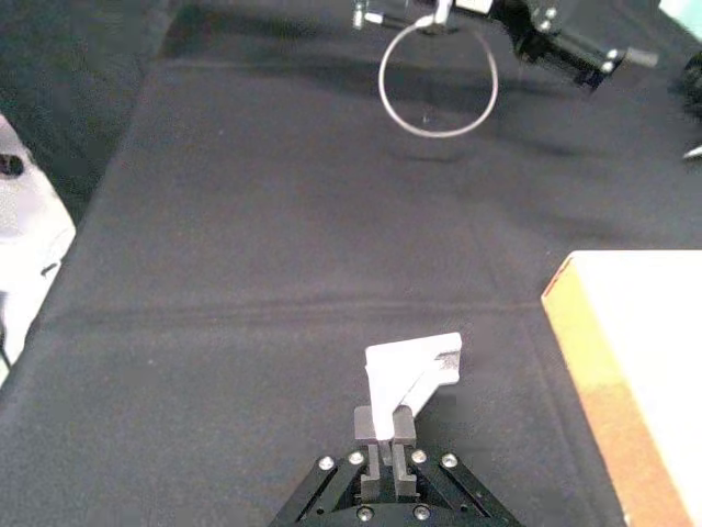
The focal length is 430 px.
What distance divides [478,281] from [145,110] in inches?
11.05

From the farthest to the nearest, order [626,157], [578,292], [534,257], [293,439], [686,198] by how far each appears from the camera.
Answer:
[626,157], [686,198], [534,257], [578,292], [293,439]

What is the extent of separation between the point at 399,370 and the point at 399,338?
2.41 inches

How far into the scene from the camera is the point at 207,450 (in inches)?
7.33

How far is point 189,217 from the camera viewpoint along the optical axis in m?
0.27

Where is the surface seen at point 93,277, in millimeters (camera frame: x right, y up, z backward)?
(-142, -7, -237)

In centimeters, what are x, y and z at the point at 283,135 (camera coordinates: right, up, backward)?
(-5.0, 9.7, -32.5)

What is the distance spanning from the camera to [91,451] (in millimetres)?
183

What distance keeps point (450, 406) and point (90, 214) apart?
23.9 cm

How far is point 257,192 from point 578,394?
0.722 feet

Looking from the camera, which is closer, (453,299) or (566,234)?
(453,299)

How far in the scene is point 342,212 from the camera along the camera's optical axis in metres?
0.28

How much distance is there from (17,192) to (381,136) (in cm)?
142.6

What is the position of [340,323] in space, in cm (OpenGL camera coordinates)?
(-0.5, -3.1, -23.0)

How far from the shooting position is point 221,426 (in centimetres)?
19.3

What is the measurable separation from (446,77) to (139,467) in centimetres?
37.7

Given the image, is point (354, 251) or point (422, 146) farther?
point (422, 146)

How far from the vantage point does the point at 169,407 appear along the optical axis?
0.644ft

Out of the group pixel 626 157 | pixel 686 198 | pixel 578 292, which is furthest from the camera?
pixel 626 157

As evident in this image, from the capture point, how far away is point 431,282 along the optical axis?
0.822 ft

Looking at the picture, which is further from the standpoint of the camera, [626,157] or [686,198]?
[626,157]

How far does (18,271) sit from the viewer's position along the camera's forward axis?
1123 mm

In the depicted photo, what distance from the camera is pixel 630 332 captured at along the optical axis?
0.681 feet
